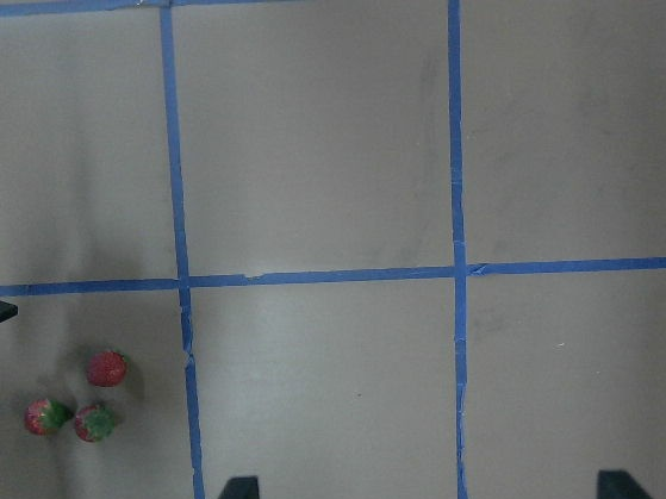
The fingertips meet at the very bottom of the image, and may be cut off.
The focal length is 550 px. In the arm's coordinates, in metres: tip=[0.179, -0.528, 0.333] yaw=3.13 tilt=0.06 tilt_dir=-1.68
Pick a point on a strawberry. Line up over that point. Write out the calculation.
Strawberry: at (45, 416)
Where the gripper would land: (398, 334)
Error right in the image ≈ -0.306 m
Error up in the image ≈ -0.061 m
Image right, in the arm's axes = (cos(yaw), sin(yaw)) = (cos(3.13), sin(3.13)) = (-1.000, 0.012)
Image up, in the arm's axes = (-sin(yaw), cos(yaw)) = (-0.012, -1.000)
Move = error right · image right + error up · image up = -0.306 · (-1.000, 0.012) + (-0.061) · (-0.012, -1.000) = (0.307, 0.057) m
Target = tip + move = (0.179, -0.528) + (0.307, 0.057) = (0.486, -0.471) m
Length of the move = √(0.307² + 0.057²) = 0.312 m
Lined up before the move (within 0.02 m)? 0.312 ≥ 0.02, so no
